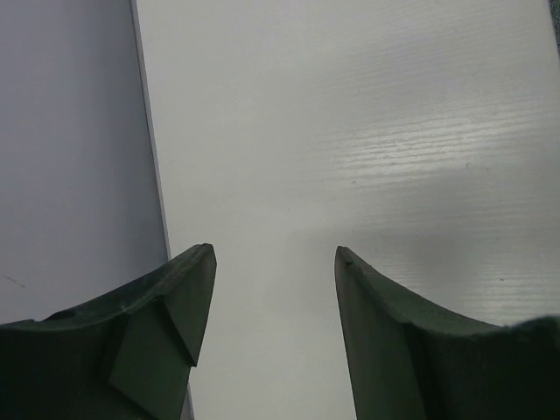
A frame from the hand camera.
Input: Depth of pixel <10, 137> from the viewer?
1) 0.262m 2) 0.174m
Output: 1
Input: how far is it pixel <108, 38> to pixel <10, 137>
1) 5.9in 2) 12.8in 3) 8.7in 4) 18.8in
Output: 1
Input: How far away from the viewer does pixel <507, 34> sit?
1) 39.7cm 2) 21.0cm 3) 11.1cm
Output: 2
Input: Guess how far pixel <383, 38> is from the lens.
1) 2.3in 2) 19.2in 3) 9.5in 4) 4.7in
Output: 3
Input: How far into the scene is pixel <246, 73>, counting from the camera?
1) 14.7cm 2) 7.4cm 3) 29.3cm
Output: 3
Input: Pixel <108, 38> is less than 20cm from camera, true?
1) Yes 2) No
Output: 2
